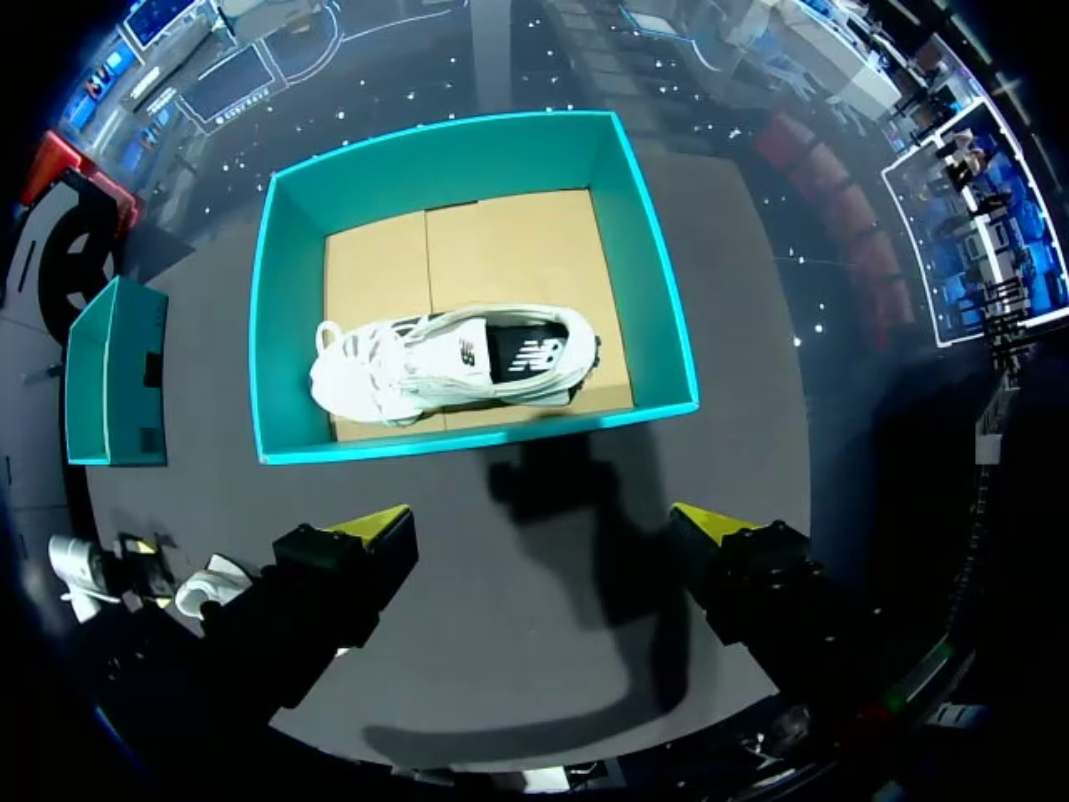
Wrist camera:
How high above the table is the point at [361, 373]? Around 3.3 inches.
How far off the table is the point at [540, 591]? Around 0.0 inches.
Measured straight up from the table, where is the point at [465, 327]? Around 4.3 inches.
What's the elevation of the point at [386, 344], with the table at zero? Around 3.6 inches.
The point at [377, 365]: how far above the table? Around 3.5 inches.
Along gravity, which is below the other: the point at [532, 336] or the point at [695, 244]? The point at [695, 244].
